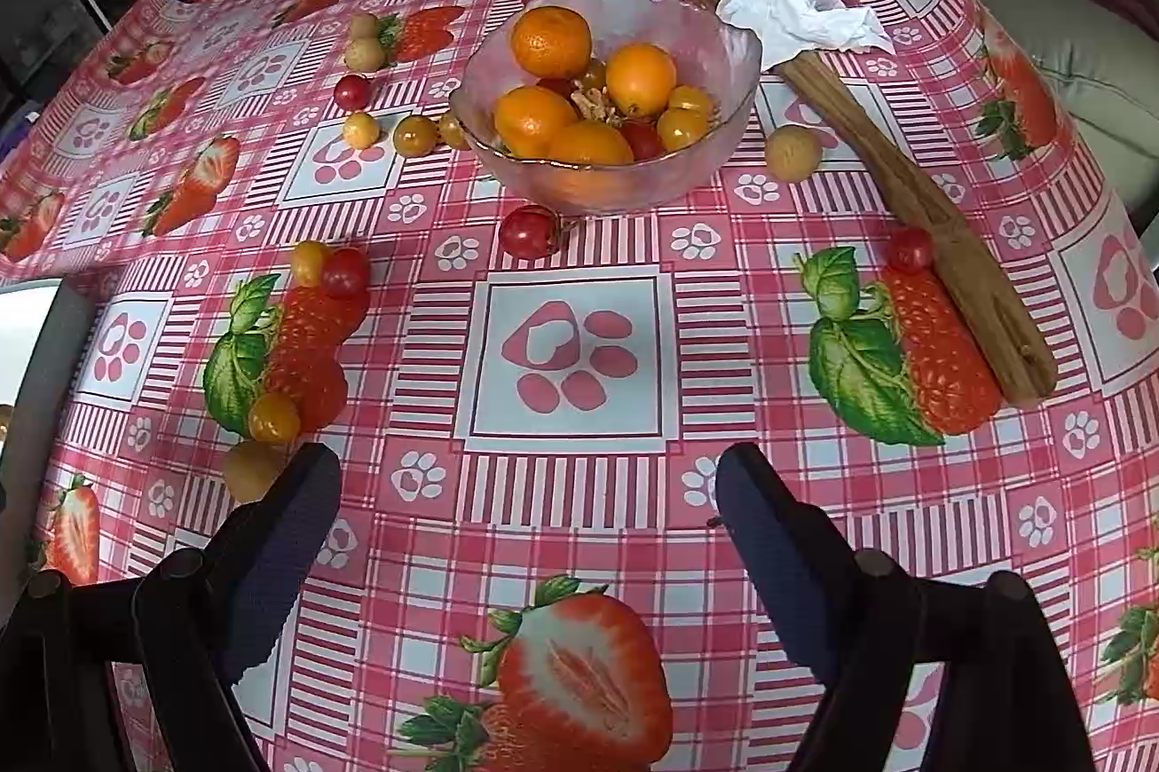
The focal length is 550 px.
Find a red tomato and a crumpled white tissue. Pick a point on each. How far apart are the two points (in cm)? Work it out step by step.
Red tomato: pixel (529, 232), depth ≈ 20.3 cm
Crumpled white tissue: pixel (793, 6), depth ≈ 22.5 cm
Difference in the image plane ≈ 18.6 cm
Depth difference = 22.5 - 20.3 = 2.2 cm
Distance = sqrt(difference in the image plane^2 + depth difference^2) = sqrt(18.6^2 + 2.2^2) = 18.7 cm
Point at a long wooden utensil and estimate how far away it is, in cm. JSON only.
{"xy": [878, 144], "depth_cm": 20.1}
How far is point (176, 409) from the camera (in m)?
0.217
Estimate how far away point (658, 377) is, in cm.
18.0
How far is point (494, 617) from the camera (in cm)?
15.0
